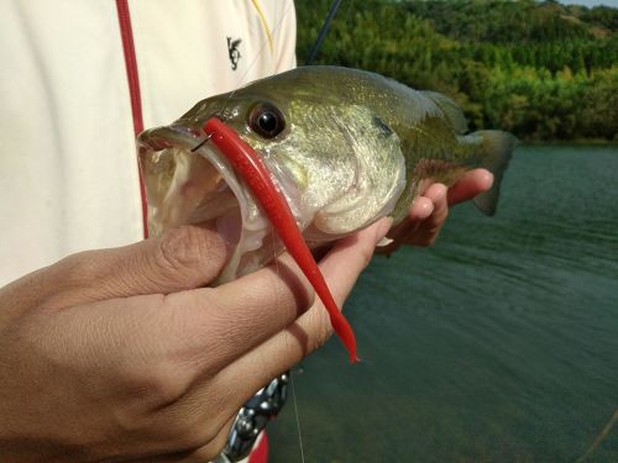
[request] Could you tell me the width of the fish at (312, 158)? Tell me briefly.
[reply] 9cm, roughly.
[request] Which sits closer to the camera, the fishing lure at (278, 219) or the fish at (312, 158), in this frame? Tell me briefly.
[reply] It looks like the fishing lure is nearer.
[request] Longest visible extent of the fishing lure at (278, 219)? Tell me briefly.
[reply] Best guess, 12cm.
